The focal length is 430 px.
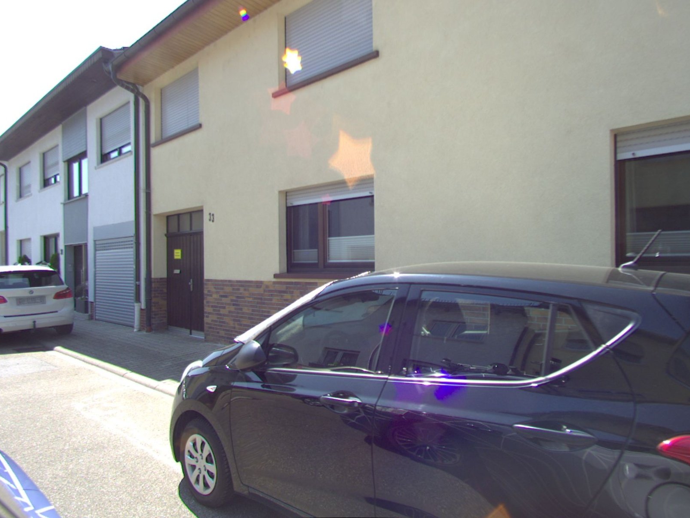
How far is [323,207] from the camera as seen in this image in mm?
6364

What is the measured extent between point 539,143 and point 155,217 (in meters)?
8.31

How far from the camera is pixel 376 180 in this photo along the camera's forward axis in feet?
18.6

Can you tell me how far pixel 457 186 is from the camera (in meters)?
4.73

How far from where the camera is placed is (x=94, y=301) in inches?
469

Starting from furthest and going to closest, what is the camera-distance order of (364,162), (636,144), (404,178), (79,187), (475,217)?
1. (79,187)
2. (364,162)
3. (404,178)
4. (475,217)
5. (636,144)

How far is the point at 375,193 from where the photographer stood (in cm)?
562

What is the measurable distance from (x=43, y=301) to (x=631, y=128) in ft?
33.7

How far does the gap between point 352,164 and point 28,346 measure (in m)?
7.92

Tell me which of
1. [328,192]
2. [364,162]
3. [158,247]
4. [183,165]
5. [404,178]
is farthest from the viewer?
[158,247]

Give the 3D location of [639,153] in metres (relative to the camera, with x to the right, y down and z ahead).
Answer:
(2.61, -0.90, 3.76)

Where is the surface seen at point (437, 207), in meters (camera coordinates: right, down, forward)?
(1.05, -0.56, 4.86)

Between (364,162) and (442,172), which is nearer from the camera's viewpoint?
(442,172)

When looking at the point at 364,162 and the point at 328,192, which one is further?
the point at 328,192

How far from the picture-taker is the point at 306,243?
710cm

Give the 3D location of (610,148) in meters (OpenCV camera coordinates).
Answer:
(2.33, -0.94, 3.75)

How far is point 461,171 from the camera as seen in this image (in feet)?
15.4

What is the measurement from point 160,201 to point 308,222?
14.1 feet

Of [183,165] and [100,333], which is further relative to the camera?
[100,333]

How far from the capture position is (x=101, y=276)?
38.0 ft

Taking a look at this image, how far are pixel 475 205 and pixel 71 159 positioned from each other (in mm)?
13072

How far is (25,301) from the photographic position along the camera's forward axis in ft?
28.8

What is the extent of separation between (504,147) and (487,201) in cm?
55
